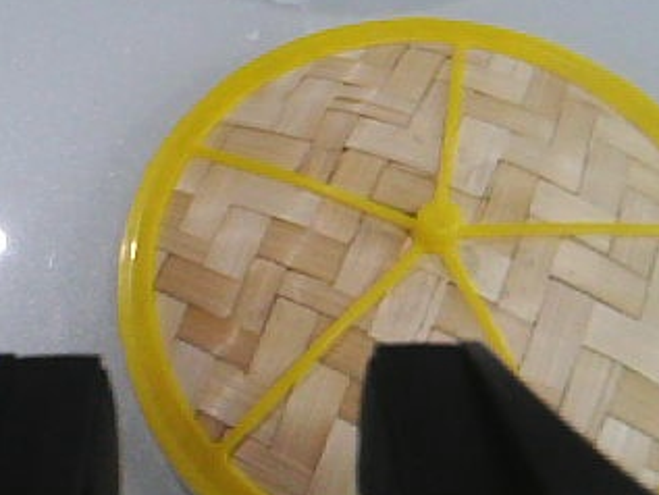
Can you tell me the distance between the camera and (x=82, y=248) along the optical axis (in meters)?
0.387

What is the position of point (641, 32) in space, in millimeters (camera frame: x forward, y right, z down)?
(438, 129, -90)

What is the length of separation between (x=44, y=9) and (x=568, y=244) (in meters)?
0.245

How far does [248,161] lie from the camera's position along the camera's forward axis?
0.373m

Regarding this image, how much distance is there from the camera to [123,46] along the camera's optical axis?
1.413 feet

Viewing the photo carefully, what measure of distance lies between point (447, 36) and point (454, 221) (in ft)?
0.320

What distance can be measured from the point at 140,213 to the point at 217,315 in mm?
52

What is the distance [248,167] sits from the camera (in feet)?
1.219

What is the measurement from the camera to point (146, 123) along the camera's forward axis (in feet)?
1.356

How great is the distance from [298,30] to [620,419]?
0.204 metres

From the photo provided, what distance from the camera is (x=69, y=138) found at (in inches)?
16.10

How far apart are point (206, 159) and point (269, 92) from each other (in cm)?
3.8

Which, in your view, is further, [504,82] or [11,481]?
[504,82]

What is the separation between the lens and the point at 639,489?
0.084 meters

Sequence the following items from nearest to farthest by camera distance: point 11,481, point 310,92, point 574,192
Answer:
1. point 11,481
2. point 574,192
3. point 310,92

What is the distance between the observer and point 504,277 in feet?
1.126

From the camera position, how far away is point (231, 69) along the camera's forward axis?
426mm

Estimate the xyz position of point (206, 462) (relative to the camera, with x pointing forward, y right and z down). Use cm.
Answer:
(33.3, -3.9, 6.8)

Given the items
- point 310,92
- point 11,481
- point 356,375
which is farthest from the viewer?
point 310,92

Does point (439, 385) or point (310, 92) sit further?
point (310, 92)

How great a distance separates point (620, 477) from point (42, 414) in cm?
4.9

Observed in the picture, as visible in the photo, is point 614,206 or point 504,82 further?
point 504,82

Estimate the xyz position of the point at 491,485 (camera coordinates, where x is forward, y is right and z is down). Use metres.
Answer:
(0.091, 0.013, 0.020)
